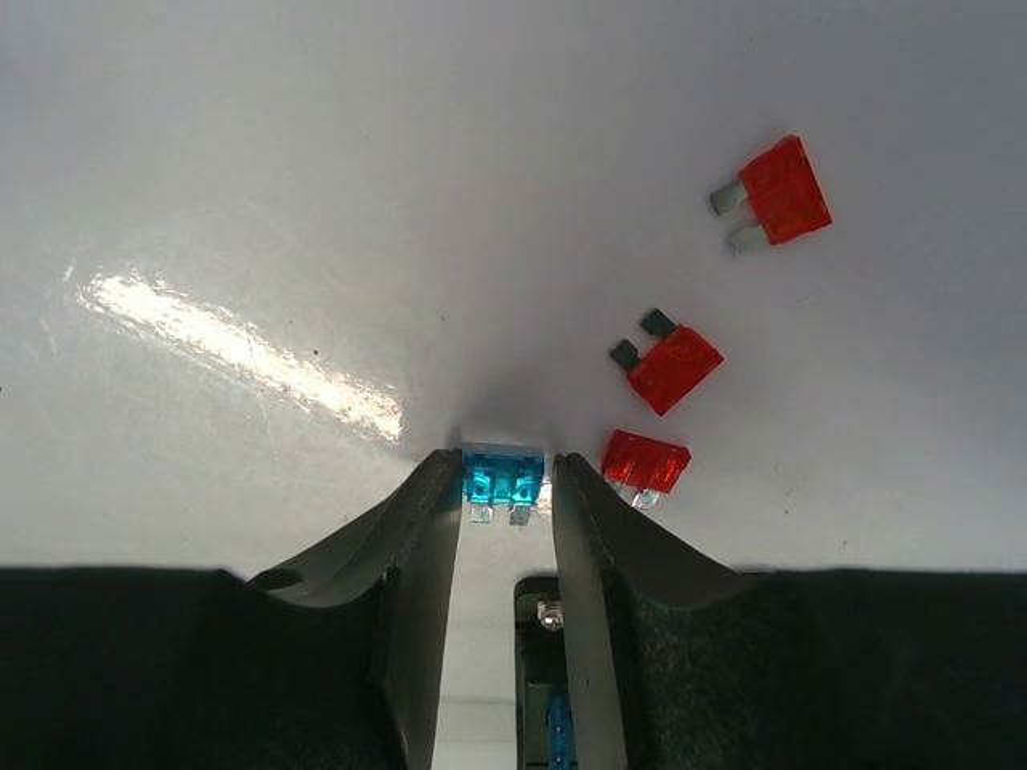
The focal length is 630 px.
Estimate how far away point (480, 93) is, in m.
0.117
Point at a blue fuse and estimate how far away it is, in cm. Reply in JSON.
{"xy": [501, 474], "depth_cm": 14.5}
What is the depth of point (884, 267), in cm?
13.2
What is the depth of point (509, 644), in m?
0.178
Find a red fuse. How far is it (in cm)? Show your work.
Pixel: (665, 376)
Opposite edges: (634, 388), (692, 330)
Apparent size = √((692 − 634)² + (388 − 330)²) = 82 px
True size ≈ 1.8 cm
Distance from the camera = focal length × true size / apparent size = 630 × 1.8 / 82 = 13.8 cm
